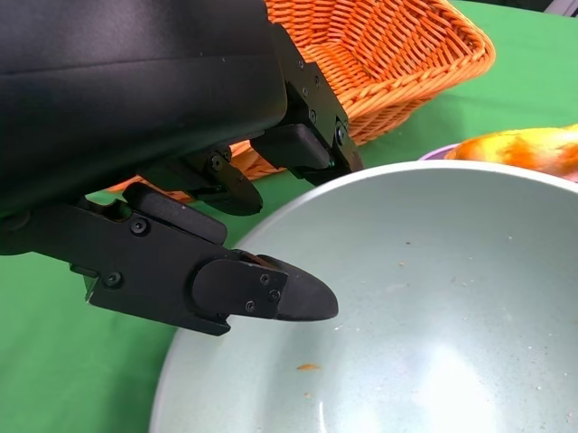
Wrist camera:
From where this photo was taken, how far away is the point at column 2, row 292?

0.227 m.

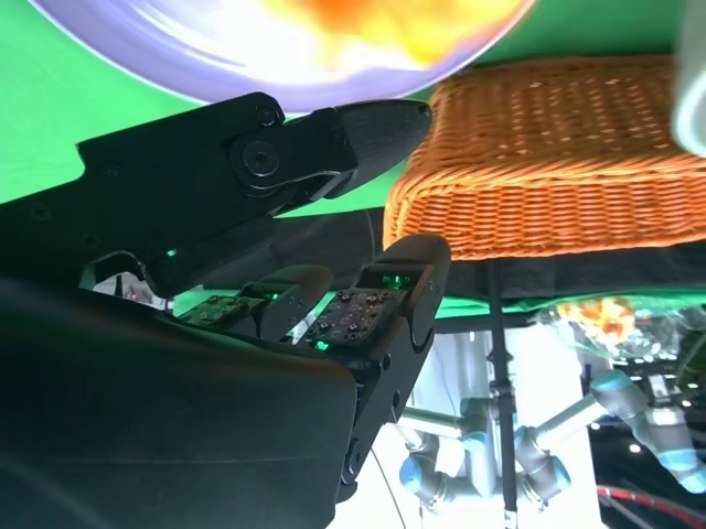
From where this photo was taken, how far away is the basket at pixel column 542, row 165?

0.212 m.

